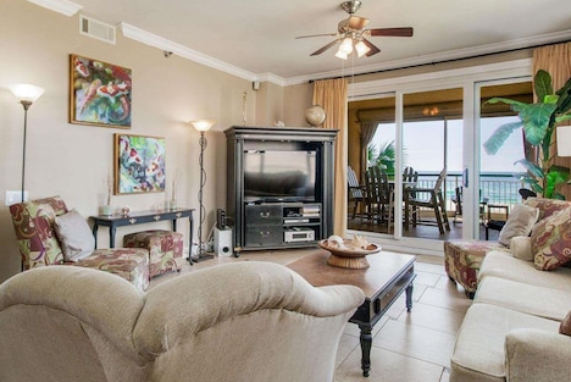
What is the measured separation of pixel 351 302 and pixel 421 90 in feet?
14.9

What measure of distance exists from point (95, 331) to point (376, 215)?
553 centimetres

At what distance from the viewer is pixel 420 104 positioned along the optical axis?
17.5 ft

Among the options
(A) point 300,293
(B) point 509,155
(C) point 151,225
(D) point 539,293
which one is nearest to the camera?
(A) point 300,293

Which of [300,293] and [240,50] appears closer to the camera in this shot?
[300,293]

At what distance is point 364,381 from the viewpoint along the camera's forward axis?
202 cm

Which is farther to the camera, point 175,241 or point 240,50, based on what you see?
point 240,50

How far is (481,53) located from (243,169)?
3370 millimetres

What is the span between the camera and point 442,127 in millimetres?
5140

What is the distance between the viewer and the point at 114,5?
311 centimetres

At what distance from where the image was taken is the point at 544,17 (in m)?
3.69

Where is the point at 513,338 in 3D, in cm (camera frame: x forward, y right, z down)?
(128, 76, 50)

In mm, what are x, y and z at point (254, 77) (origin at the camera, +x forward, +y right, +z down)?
(5586, -527, -1865)

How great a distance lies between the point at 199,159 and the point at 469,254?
3287 millimetres

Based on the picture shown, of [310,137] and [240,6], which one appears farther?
[310,137]

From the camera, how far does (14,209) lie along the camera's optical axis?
7.88 feet

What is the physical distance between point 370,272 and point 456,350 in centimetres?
105

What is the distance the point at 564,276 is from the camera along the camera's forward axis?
97.8 inches

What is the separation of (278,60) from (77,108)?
2789 mm

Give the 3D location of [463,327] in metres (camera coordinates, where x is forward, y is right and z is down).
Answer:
(1.68, 0.79, 0.61)

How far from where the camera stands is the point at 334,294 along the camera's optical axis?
1111 mm

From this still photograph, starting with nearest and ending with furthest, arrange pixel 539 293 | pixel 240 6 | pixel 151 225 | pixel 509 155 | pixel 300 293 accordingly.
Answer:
pixel 300 293
pixel 539 293
pixel 240 6
pixel 151 225
pixel 509 155

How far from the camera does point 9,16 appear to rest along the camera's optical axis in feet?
8.78
